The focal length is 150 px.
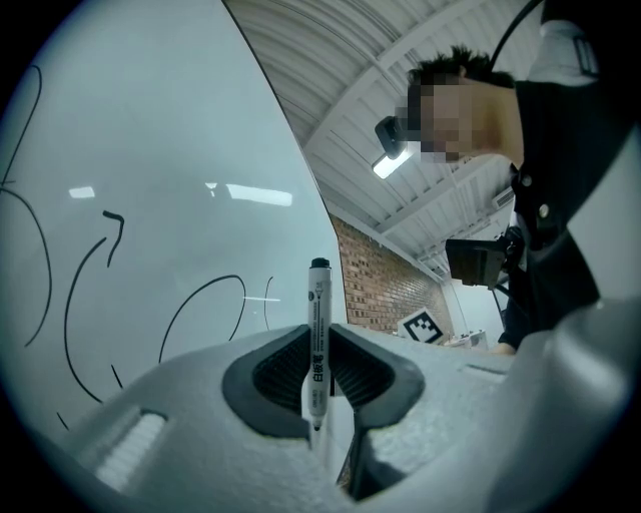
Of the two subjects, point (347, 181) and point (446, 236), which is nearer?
point (347, 181)

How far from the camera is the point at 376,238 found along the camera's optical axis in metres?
2.380

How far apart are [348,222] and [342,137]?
1.023 metres

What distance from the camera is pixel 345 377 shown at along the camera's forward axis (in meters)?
0.081

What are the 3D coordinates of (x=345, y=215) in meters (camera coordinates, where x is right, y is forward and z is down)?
(0.319, 1.983, -0.534)

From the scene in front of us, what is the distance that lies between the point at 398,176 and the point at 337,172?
2.792 ft

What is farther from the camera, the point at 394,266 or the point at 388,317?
the point at 394,266

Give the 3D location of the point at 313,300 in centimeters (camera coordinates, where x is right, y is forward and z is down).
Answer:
(-0.5, 10.0, 3.0)

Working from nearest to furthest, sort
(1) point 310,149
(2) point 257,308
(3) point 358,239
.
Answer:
(2) point 257,308, (1) point 310,149, (3) point 358,239

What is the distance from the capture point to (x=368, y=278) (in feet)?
5.508

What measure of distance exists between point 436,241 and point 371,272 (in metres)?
2.594

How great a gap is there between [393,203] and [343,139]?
1.319m

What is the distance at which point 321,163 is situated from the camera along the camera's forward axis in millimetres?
1607

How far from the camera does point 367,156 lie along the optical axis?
154.6 centimetres

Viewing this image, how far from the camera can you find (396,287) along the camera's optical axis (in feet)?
6.912

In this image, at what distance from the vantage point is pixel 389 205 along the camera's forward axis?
88.75 inches

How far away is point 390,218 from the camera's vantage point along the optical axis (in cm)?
249.3

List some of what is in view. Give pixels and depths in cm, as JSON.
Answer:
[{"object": "marker pen", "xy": [317, 342], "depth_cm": 9.6}]
